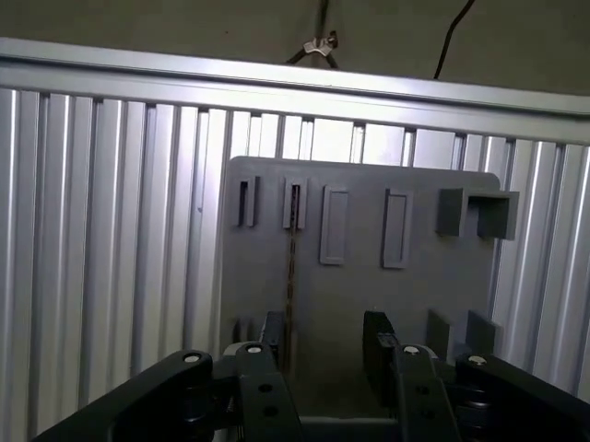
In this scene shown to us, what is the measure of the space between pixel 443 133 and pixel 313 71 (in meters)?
0.11

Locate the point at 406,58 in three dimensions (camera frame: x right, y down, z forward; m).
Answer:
(0.310, -0.467, 1.014)

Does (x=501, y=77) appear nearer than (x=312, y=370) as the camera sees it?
No

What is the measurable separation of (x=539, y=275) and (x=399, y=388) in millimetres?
262

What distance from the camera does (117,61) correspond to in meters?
0.27

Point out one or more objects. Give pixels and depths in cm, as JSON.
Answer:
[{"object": "ribbed metal table", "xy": [112, 231], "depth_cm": 27.9}, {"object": "grey tray", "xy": [433, 295], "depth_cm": 28.0}]

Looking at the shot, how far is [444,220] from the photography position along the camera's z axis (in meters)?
0.26

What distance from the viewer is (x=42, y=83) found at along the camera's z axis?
0.27 meters

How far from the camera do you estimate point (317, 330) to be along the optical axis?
28.0 cm

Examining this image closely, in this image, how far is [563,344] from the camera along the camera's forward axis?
291 mm

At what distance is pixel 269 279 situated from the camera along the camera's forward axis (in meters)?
0.28

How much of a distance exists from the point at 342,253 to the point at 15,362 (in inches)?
10.68

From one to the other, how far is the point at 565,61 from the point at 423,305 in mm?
1121

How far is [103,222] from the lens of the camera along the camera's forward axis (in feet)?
0.92

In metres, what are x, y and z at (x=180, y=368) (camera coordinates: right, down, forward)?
(-0.031, 0.039, 0.098)

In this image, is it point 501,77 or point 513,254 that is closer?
point 513,254

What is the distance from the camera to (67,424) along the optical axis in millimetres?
75
